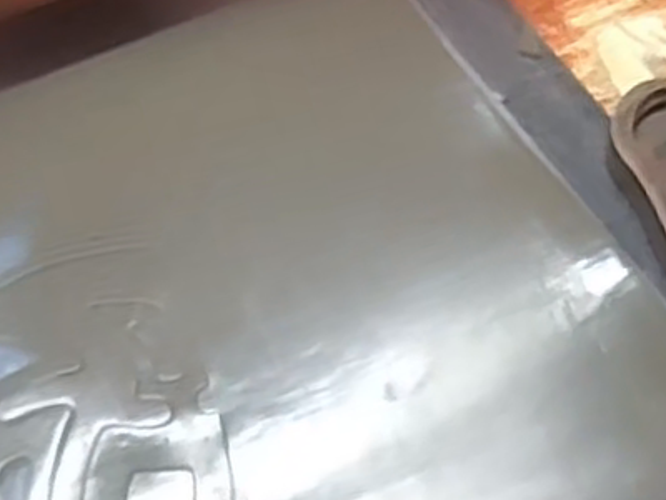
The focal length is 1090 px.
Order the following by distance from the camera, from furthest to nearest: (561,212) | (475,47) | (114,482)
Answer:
(475,47) → (561,212) → (114,482)

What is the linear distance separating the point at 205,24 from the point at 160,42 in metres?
0.030

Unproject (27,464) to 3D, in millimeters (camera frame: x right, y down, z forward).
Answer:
(-131, 91, 470)

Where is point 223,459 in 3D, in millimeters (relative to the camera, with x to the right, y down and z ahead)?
(-47, 89, 475)

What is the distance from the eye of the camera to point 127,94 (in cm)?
58.3

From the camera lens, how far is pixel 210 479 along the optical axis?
47.1cm

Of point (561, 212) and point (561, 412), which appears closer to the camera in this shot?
point (561, 412)

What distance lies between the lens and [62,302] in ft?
1.679

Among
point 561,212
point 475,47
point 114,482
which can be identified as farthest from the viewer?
point 475,47

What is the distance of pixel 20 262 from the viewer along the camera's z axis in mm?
522

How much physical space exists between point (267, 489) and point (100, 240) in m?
0.149

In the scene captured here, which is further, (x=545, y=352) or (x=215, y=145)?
(x=215, y=145)

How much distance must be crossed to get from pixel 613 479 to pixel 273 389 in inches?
5.77

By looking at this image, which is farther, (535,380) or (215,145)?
(215,145)

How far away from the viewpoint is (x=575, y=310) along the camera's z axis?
0.507 m

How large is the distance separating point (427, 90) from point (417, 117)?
0.020 metres

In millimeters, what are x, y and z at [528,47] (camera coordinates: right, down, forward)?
(114, -119, 646)

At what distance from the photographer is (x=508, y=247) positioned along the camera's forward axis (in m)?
0.523

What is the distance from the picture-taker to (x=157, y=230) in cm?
53.8

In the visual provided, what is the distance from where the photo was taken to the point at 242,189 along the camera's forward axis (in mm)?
554

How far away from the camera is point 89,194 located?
0.545 meters

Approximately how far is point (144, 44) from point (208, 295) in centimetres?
17.4

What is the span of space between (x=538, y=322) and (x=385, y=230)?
84 mm
